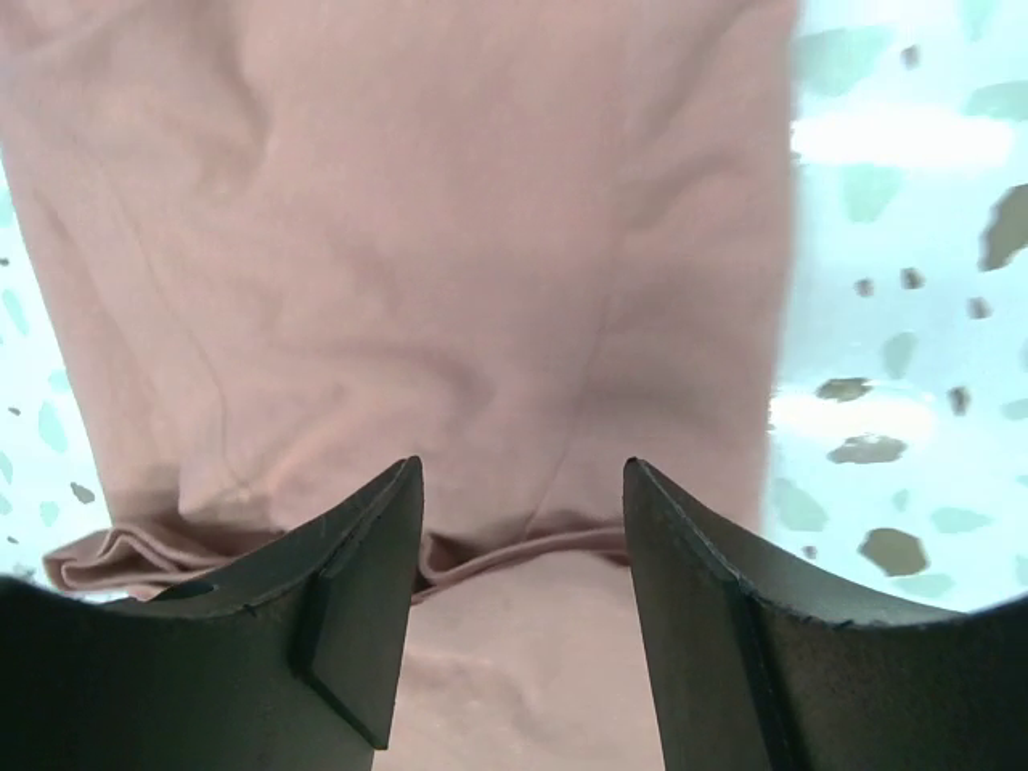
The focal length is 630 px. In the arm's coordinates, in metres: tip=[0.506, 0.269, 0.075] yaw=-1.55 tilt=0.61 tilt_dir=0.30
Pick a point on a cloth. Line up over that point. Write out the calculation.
Cloth: at (341, 240)
Going straight down, the gripper lands at: (555, 402)
Gap right in the image ≈ -0.067 m
Gap up in the image ≈ 0.049 m
Image right, in the arm's axes = (cos(yaw), sin(yaw)) = (cos(-1.55), sin(-1.55)) = (0.021, -1.000)
Image up, in the arm's axes = (-sin(yaw), cos(yaw)) = (1.000, 0.021)
Move = gap right · image right + gap up · image up = -0.067 · (0.021, -1.000) + 0.049 · (1.000, 0.021) = (0.048, 0.068) m
Goal = tip + move = (0.506, 0.269) + (0.048, 0.068) = (0.554, 0.337) m
Length of the move = √(0.048² + 0.068²) = 0.083 m
Lined up before the move (within 0.02 m)? 0.083 ≥ 0.02, so no
